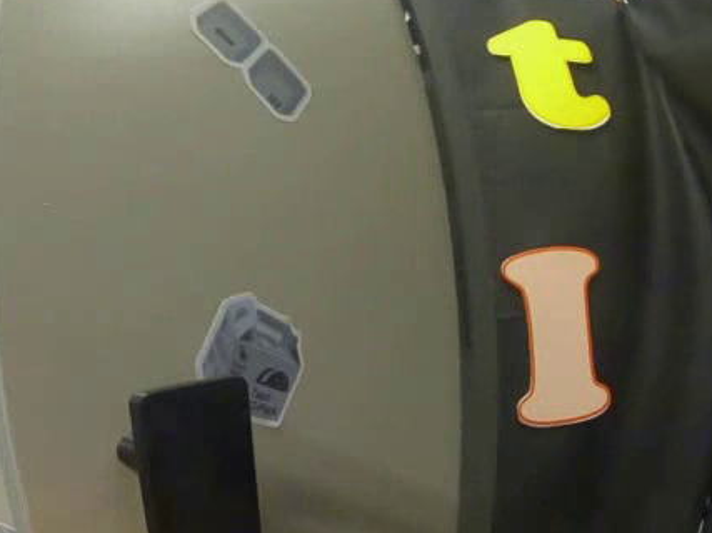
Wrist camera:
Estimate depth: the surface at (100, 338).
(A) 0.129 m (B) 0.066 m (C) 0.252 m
A
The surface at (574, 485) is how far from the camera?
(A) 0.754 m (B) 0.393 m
A
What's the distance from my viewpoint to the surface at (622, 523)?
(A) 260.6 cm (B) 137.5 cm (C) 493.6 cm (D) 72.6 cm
D
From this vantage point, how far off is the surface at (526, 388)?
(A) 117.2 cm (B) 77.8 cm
B
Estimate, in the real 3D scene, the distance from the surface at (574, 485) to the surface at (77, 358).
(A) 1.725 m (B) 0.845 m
B
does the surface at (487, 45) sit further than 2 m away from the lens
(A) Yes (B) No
B
